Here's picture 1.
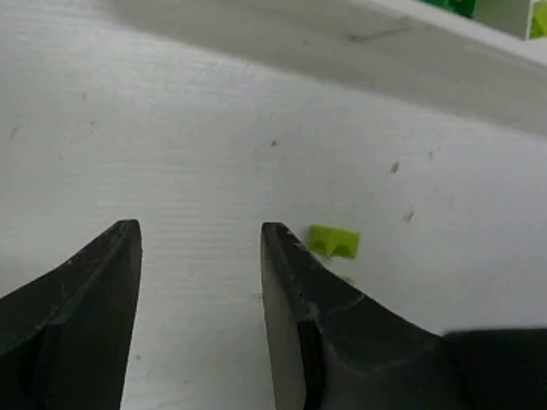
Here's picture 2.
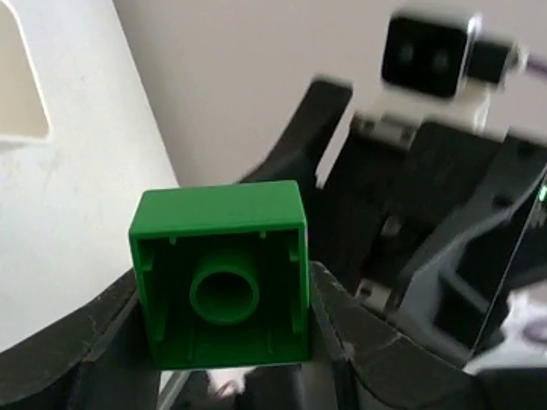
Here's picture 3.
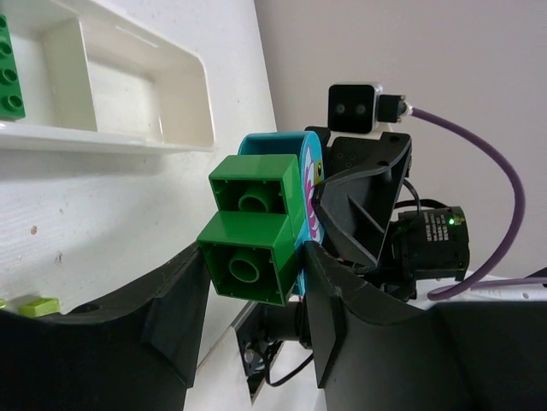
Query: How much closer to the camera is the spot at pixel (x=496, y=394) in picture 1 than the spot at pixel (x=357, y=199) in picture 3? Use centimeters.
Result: 17.8 cm
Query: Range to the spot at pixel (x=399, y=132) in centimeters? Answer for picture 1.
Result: 29.5 cm
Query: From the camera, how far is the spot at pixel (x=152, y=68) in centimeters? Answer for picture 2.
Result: 80.3 cm
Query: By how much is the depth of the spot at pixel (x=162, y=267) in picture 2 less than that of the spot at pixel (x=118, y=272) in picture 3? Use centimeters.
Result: 17.0 cm
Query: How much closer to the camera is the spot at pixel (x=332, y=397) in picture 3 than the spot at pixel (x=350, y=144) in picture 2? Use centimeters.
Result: 22.0 cm
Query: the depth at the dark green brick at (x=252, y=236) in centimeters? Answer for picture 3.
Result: 12.5 cm
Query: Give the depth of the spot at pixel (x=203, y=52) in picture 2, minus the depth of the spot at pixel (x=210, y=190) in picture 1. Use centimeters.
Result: 54.6 cm
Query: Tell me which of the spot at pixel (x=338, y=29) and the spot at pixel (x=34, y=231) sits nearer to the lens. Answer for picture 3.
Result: the spot at pixel (x=34, y=231)
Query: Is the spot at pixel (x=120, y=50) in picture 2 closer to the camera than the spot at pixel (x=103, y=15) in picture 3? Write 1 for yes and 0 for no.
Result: 0
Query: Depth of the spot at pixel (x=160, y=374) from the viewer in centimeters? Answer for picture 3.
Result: 8.2 cm
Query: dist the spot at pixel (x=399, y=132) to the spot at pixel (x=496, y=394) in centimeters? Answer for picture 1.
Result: 27.0 cm
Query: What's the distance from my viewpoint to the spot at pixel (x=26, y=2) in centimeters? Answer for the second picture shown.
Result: 52.1 cm
